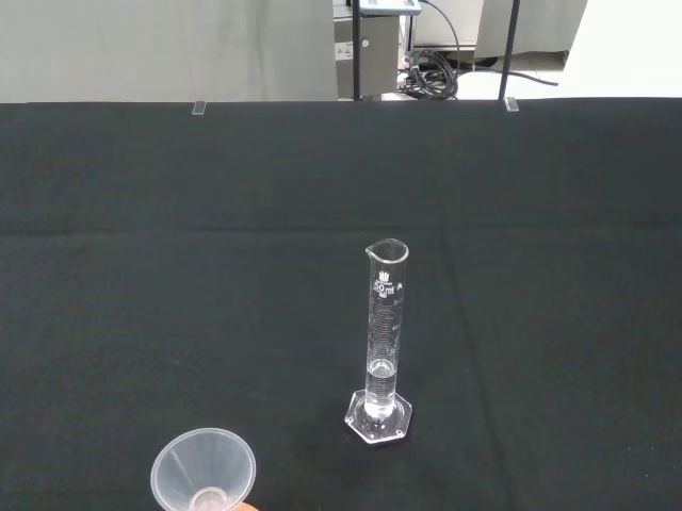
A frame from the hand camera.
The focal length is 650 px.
[request] Point (125, 31) is how far from the camera, in inches? Reply in plain English.
[reply] Its depth is about 69.2 inches.
[request] What's the z-distance of point (287, 78) from the camera, in inches? Reply in plain English.
[reply] The depth is 80.2 inches.
[request] How far into the scene is point (13, 460), counting from the camera, in inches? Reply in plain English.
[reply] Roughly 22.1 inches from the viewpoint.
[request] Point (85, 207) is how far from the camera, in inches? Reply in plain English.
[reply] About 33.0 inches.
